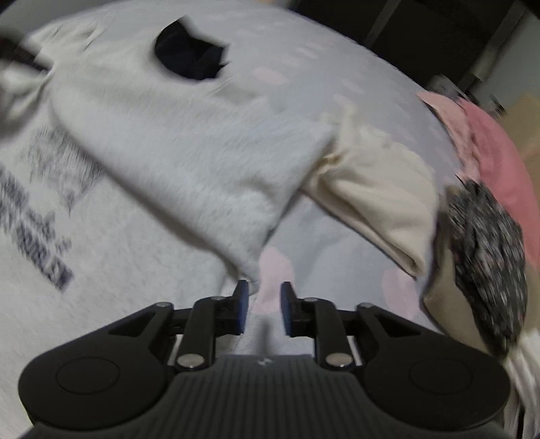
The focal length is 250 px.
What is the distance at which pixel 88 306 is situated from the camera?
6.28 inches

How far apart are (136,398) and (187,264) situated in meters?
0.17

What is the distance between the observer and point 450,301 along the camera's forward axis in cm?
24.3

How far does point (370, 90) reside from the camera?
0.57m

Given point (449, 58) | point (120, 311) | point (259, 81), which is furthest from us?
point (449, 58)

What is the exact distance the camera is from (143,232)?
0.675 feet

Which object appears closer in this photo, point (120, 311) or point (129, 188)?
point (120, 311)

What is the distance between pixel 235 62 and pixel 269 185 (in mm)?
345

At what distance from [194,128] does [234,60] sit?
9.95 inches

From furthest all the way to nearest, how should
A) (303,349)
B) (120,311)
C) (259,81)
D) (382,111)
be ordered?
(382,111) → (259,81) → (303,349) → (120,311)

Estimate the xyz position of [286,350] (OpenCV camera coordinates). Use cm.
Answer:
(1.9, 10.6, 20.1)

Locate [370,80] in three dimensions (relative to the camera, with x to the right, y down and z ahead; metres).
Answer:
(0.327, -0.456, 0.634)

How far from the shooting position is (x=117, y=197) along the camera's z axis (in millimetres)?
211

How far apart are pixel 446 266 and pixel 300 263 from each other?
0.655ft

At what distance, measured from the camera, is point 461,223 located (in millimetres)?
276

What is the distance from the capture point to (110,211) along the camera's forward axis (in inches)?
7.98

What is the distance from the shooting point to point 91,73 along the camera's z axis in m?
0.28

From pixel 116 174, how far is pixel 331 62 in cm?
66.8

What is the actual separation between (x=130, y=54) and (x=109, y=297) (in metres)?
0.42

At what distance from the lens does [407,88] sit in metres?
0.80

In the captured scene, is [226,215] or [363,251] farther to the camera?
[363,251]

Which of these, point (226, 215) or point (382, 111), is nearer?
point (226, 215)

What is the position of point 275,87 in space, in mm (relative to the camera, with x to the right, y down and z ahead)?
(19, -250, 399)
